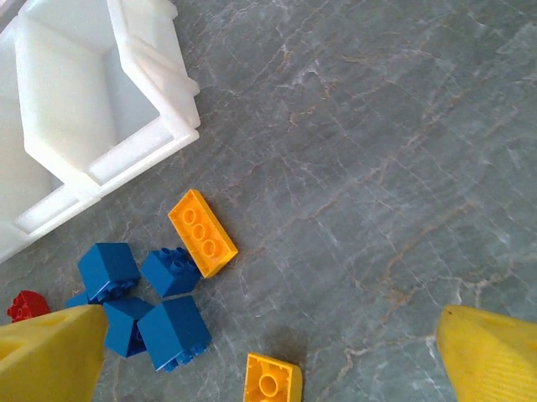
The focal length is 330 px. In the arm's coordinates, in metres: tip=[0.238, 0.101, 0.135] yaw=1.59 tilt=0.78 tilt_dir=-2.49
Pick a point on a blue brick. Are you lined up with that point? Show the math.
Blue brick: pixel (174, 331)
Spot straight below the gripper: (375, 281)
Offset right in the picture ~ -0.132 m
Offset up in the picture ~ -0.037 m
Picture right, in the arm's axes = (cos(yaw), sin(yaw)) = (cos(1.59), sin(1.59)) = (-0.019, 1.000)
Picture up, in the arm's axes = (-sin(yaw), cos(yaw)) = (-1.000, -0.019)
Move = offset right * picture right + offset up * picture up = -0.132 * (-0.019, 1.000) + (-0.037) * (-1.000, -0.019) = (0.040, -0.131) m
New position = tip + move = (0.238, 0.101) + (0.040, -0.131) = (0.278, -0.030) m
Length of the move = sqrt(0.040**2 + (-0.131)**2) = 0.137 m
Lined up (within 0.02 m)? 0.137 >= 0.02, so no
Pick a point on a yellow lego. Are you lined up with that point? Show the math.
Yellow lego: pixel (205, 239)
Spot straight below the gripper: (375, 281)
Offset right in the picture ~ -0.122 m
Offset up in the picture ~ 0.027 m
Picture right, in the arm's axes = (cos(yaw), sin(yaw)) = (cos(1.59), sin(1.59)) = (-0.019, 1.000)
Picture up, in the arm's axes = (-sin(yaw), cos(yaw)) = (-1.000, -0.019)
Move = offset right * picture right + offset up * picture up = -0.122 * (-0.019, 1.000) + 0.027 * (-1.000, -0.019) = (-0.025, -0.123) m
New position = tip + move = (0.238, 0.101) + (-0.025, -0.123) = (0.213, -0.022) m
Length of the move = sqrt((-0.025)**2 + (-0.123)**2) = 0.126 m
Lined up (within 0.02 m)? 0.126 >= 0.02, so no
